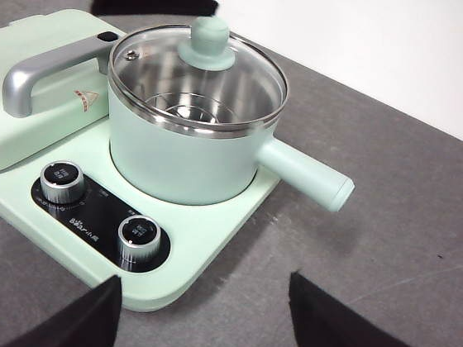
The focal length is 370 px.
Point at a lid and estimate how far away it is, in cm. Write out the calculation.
Location: (195, 80)
Edge pixels: (109, 78), (285, 78)
Size in pixels = 285 − 109 = 176 px
True size ≈ 16.0 cm
Depth = focal length × true size ÷ size in pixels = 370 × 16.0 ÷ 176 = 33.6 cm
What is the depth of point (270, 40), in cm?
73.6
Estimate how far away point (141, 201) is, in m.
0.34
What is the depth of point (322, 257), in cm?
40.5
